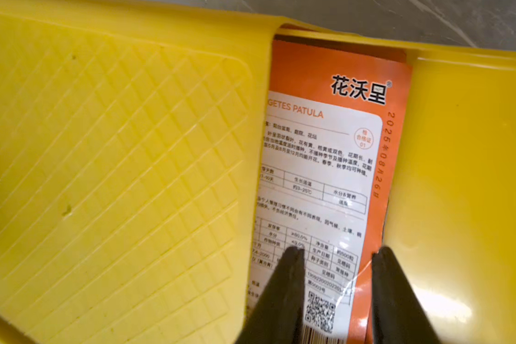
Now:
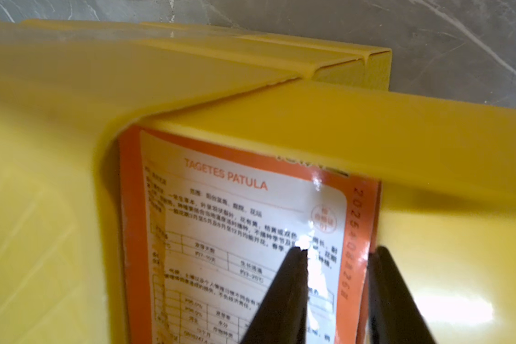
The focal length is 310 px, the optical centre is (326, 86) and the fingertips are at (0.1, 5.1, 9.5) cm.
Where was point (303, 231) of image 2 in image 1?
[347, 149]
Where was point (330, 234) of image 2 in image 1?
[368, 149]
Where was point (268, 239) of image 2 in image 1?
[320, 156]
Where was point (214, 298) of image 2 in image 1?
[268, 213]
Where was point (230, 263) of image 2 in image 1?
[285, 180]
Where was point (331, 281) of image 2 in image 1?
[366, 187]
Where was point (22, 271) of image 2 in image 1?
[173, 139]
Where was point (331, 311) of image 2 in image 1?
[364, 211]
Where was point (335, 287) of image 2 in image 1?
[368, 191]
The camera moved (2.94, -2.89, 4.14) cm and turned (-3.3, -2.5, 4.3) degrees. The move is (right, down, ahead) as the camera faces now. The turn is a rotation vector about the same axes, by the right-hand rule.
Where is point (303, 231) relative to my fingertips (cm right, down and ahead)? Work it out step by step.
In image 1: (347, 149)
Lens distortion: small
Corrected for the turn = (347, 149) rotated by (3.3, 2.5, -4.3) degrees = (364, 129)
Parallax in y = 129 - 231 = -102 px
Pixels from centre = 129 - 86 = 43 px
Depth = (focal length × move down - pixels from centre × move ahead) / parallax = (310 × (-2.89) - 43 × 4.14) / (-102) = (-895.9 - 178.02) / (-102) = -1073.92 / (-102) = 10.5 cm
Right of the camera ≈ -0.8 cm
Down from the camera ≈ 4.6 cm
Offset = (right, down, depth) - fingertips = (-0.8, 4.6, 10.5) - (0.1, 5.1, 9.5) = (-0.9, -0.5, 1.0) cm
Between the fingers? maybe
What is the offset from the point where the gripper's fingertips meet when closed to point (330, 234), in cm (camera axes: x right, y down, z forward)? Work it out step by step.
In image 1: (368, 149)
Lens distortion: small
Corrected for the turn = (368, 149) rotated by (3.3, 2.5, -4.3) degrees = (385, 127)
Parallax in y = 127 - 234 = -107 px
Pixels from centre = 127 - 86 = 41 px
Depth = (focal length × move down - pixels from centre × move ahead) / parallax = (310 × (-2.89) - 41 × 4.14) / (-107) = (-895.9 - 169.74) / (-107) = -1065.64 / (-107) = 10.0 cm
Right of the camera ≈ 0.1 cm
Down from the camera ≈ 4.5 cm
Offset = (right, down, depth) - fingertips = (0.1, 4.5, 10.0) - (0.1, 5.1, 9.5) = (0.0, -0.6, 0.5) cm
Between the fingers? maybe
